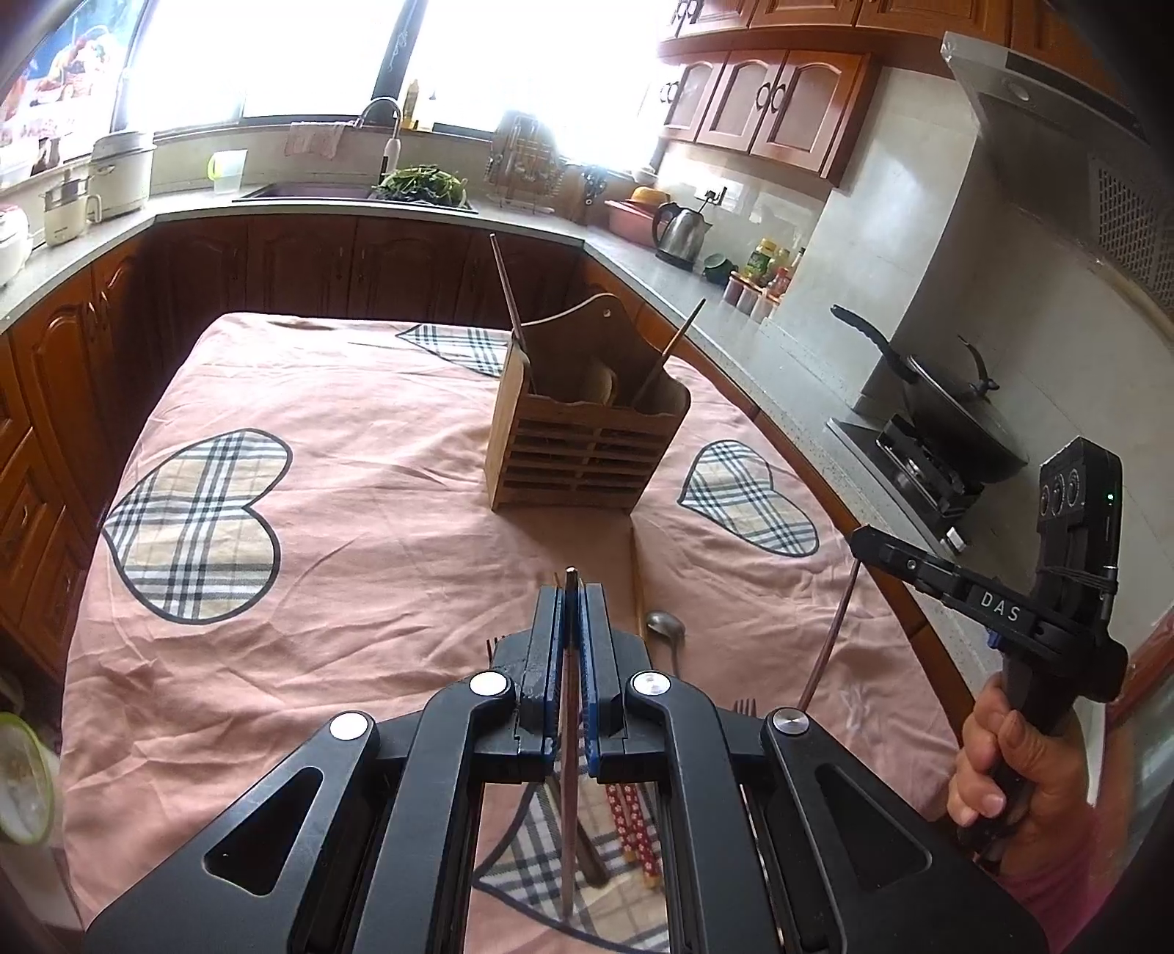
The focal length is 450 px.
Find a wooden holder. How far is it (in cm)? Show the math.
Position in the image: (560, 448)
Edges: (586, 506), (589, 300)
Apparent size = √((589 − 586)² + (506 − 300)²) = 206 px
True size ≈ 18.0 cm
Distance from the camera = focal length × true size / apparent size = 450 × 18.0 / 206 = 39.3 cm
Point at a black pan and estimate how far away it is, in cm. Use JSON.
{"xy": [952, 412], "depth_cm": 52.1}
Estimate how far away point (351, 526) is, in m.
0.318
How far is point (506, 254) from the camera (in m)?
1.267
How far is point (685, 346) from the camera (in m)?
0.882
